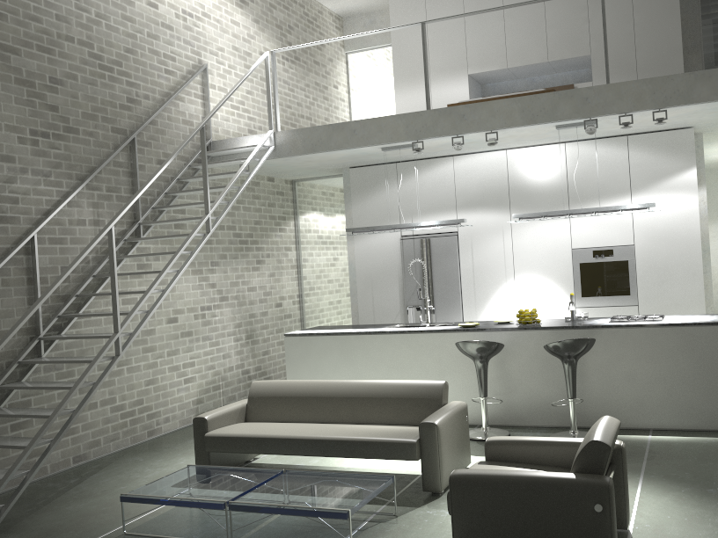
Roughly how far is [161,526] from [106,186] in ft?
12.3

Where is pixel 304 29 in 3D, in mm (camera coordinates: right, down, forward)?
(-853, -3718, 12076)

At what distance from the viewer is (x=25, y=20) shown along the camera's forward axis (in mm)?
6894

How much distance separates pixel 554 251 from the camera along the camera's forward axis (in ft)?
30.7

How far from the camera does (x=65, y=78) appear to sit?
24.0 feet

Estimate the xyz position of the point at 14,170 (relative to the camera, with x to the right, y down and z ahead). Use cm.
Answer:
(-296, -85, 668)

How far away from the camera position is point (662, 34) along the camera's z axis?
1079 cm

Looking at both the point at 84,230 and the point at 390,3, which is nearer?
the point at 84,230

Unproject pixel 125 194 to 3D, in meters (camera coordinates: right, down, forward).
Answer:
(-2.40, -0.76, 8.00)

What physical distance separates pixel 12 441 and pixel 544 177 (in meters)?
6.45

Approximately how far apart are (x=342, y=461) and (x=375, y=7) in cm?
878

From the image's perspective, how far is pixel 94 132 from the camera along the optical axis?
7.62m

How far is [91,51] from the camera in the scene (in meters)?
7.66

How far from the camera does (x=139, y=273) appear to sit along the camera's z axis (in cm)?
720

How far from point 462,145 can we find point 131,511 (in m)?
5.47

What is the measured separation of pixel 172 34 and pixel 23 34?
7.48 ft

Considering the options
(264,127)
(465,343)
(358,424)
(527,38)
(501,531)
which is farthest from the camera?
(527,38)

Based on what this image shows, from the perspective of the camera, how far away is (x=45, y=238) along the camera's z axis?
274 inches

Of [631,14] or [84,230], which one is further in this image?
[631,14]

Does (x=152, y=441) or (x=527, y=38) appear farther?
(x=527, y=38)

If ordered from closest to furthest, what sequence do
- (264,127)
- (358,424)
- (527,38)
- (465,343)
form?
1. (358,424)
2. (465,343)
3. (264,127)
4. (527,38)

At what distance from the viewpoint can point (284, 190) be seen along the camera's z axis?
11197mm

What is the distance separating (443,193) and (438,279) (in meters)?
1.09
